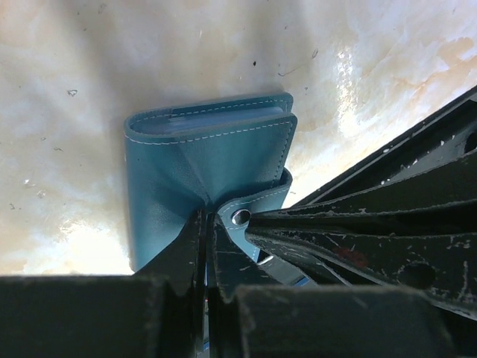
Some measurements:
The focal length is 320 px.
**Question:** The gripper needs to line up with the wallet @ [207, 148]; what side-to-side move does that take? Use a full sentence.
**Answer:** Measured left/right from the fingertips, the wallet sits 0.001 meters to the right.

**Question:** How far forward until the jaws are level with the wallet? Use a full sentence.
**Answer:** Along the tool axis, the wallet sits beyond the tool tip by 0.009 meters.

